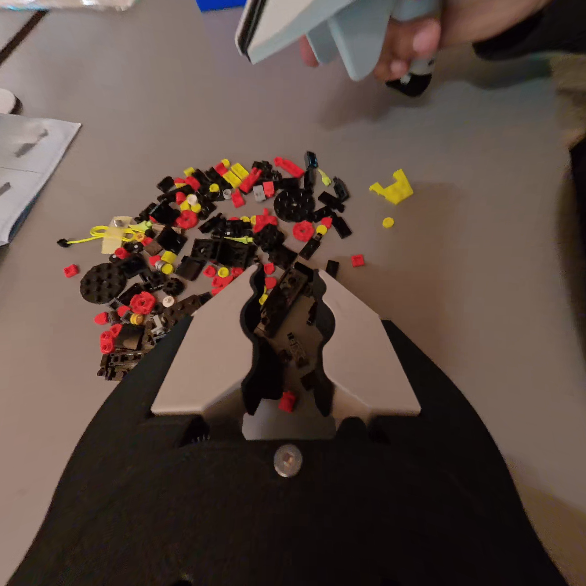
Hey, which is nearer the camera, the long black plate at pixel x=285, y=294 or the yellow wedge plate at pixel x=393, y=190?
long black plate
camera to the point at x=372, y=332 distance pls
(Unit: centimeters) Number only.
8.8
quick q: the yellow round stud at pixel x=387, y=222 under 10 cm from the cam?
Nope
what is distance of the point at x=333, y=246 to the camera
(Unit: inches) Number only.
7.2
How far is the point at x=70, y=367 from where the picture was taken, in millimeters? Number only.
163
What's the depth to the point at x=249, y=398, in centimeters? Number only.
7.2
